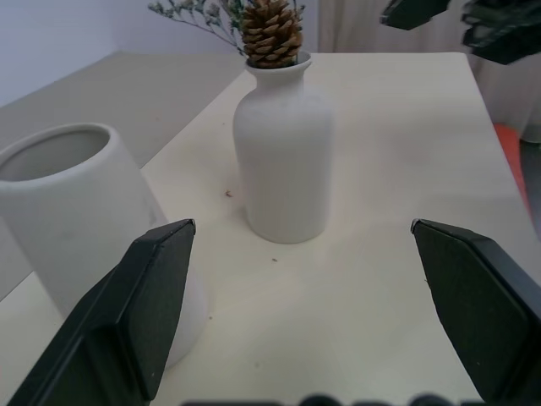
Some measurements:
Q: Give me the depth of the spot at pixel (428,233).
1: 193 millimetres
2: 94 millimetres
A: 2
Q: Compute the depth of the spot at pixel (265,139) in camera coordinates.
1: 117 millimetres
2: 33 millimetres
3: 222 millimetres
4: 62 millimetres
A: 3
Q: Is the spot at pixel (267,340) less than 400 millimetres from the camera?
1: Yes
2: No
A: 1
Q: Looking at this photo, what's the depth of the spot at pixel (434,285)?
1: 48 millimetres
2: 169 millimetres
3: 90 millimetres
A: 3
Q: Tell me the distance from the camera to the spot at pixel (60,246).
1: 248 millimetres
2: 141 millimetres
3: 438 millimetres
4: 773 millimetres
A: 2
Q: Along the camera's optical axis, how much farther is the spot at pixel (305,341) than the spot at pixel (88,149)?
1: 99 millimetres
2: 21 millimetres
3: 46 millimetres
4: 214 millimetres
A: 3
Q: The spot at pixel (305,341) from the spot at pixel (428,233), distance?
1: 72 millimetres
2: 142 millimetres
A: 2
